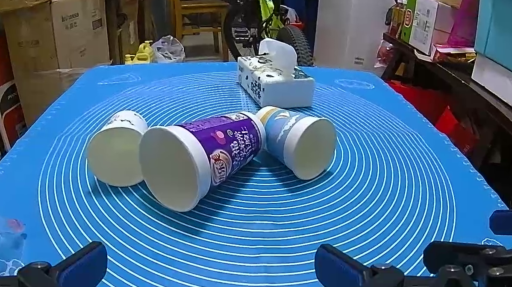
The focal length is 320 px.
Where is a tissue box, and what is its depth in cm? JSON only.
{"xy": [275, 81], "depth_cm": 46.3}
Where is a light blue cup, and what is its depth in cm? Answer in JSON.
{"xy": [298, 140], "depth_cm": 30.8}
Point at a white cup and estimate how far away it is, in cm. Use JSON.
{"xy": [119, 151], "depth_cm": 31.0}
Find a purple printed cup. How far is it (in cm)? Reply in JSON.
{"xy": [208, 153], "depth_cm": 27.6}
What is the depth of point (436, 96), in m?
0.972
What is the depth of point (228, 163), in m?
0.296
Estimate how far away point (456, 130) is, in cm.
75.2
